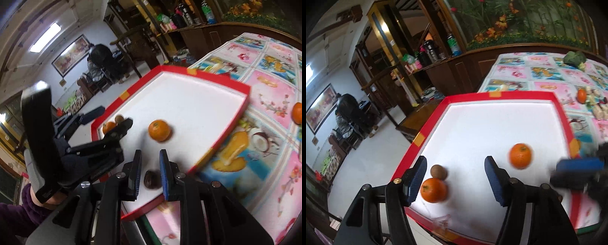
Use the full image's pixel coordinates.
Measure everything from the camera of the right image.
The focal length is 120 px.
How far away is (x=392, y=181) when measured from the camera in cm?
7.1

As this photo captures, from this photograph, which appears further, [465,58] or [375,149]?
[375,149]

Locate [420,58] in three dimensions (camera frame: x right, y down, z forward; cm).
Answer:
(-50.6, -99.3, 140.4)

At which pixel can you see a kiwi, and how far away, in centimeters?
(438, 171), 15.3 centimeters

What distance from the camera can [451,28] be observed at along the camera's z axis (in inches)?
41.18

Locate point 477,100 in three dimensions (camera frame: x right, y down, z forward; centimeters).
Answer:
(5.3, -6.3, 26.5)

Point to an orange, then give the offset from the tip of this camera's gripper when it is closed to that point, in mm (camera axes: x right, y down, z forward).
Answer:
[433, 190], offset (-26, 42, -4)

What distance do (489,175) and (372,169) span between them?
208.3 cm

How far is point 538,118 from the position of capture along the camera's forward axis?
0.17 meters

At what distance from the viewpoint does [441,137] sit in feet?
0.76

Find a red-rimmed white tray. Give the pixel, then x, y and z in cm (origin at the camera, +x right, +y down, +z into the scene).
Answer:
(523, 94), at (14.1, -7.0, 20.6)

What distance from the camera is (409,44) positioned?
1594mm

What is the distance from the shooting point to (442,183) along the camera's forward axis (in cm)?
13.9

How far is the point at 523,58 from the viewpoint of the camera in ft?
1.43

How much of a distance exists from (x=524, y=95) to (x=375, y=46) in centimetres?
489.9

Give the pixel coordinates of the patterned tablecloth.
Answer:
(549, 73)

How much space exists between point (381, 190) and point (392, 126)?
254.5 cm

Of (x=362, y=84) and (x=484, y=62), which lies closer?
(x=484, y=62)

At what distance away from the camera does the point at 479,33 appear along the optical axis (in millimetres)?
1039

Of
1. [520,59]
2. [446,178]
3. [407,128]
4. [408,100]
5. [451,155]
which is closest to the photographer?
[446,178]

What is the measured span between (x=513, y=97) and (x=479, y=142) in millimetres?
128
